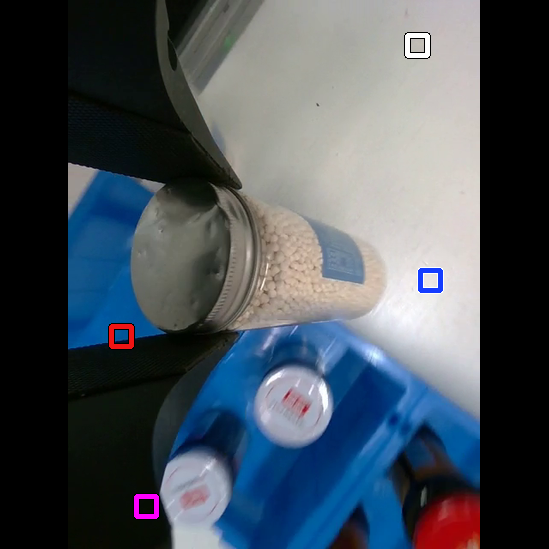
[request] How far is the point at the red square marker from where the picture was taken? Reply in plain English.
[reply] Roughly 15 in from the viewpoint.
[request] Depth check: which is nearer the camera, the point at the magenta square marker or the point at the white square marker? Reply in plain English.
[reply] The point at the magenta square marker is the nearer one.
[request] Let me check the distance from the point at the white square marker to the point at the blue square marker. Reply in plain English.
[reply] 10 in
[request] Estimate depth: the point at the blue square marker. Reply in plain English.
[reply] Around 14 in.
